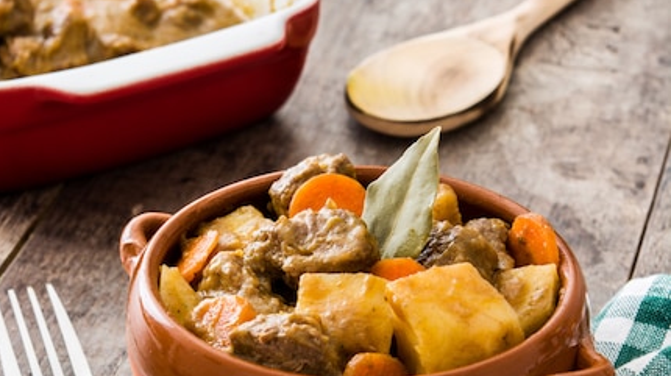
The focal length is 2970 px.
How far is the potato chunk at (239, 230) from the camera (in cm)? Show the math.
Endpoints: (197, 231), (273, 221)
Physical size ≈ 2.4 cm
Size in the image = sqrt((273 - 197)^2 + (231 - 221)^2) = 77 px
Distance from the camera = focal length * physical size / size in the image = 2970 * 2.4 / 77 = 92.6 cm
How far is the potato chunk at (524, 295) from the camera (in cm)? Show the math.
Endpoints: (528, 265), (528, 336)
Physical size ≈ 2.1 cm
Size in the image = 336 - 265 = 71 px
Distance from the camera = focal length * physical size / size in the image = 2970 * 2.1 / 71 = 87.8 cm
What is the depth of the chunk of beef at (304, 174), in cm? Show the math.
Endpoints: (269, 201), (349, 158)
Physical size ≈ 2.8 cm
Size in the image = sqrt((349 - 269)^2 + (201 - 158)^2) = 91 px
Distance from the camera = focal length * physical size / size in the image = 2970 * 2.8 / 91 = 91.4 cm
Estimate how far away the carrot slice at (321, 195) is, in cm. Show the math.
Endpoints: (292, 197), (365, 196)
Physical size ≈ 2.2 cm
Size in the image = sqrt((365 - 292)^2 + (197 - 196)^2) = 73 px
Distance from the camera = focal length * physical size / size in the image = 2970 * 2.2 / 73 = 89.5 cm
